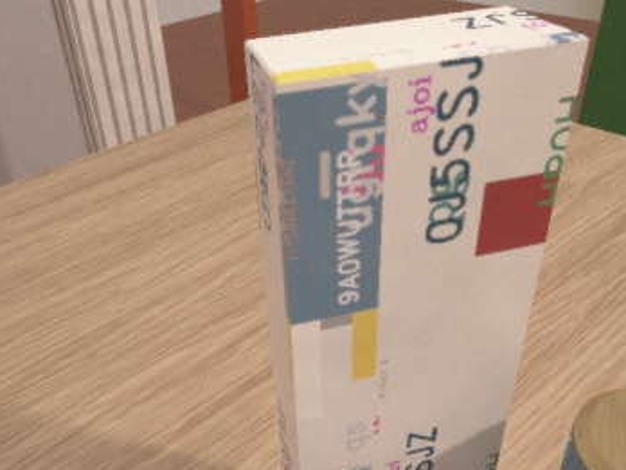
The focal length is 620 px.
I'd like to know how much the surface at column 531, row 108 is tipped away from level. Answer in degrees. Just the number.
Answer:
90
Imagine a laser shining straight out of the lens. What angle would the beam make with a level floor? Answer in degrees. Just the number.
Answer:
33
